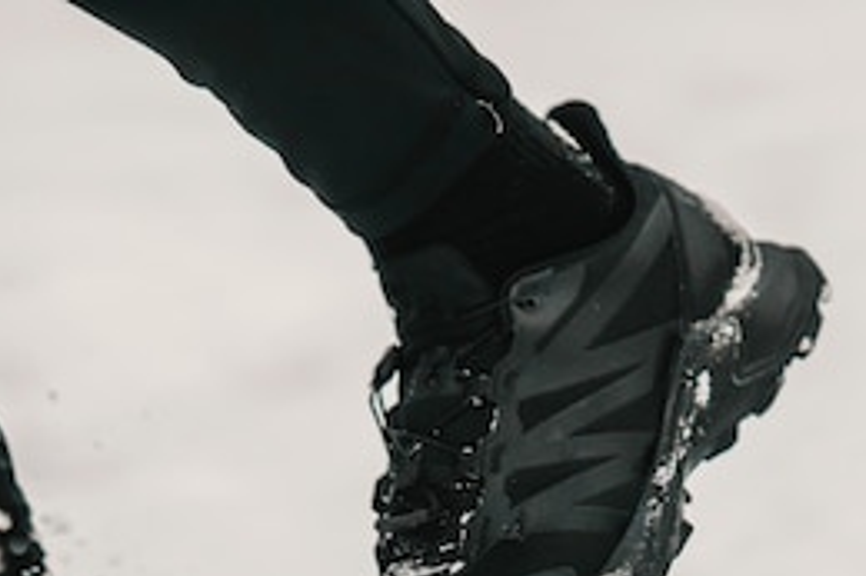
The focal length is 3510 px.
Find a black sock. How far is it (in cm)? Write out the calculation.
Pixel: (517, 204)
Edges: (374, 254), (617, 168)
Apparent span = √((617 − 374)² + (254 − 168)²) = 258 px
Real span ≈ 9.7 cm
Depth = focal length × real span ÷ apparent span = 3510 × 9.7 ÷ 258 = 132.0 cm
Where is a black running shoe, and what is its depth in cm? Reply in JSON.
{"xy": [551, 464], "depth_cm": 134.0}
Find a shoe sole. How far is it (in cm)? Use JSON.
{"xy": [661, 524], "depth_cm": 134.9}
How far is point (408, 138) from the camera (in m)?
1.29
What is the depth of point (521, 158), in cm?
131.9
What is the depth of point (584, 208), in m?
1.34
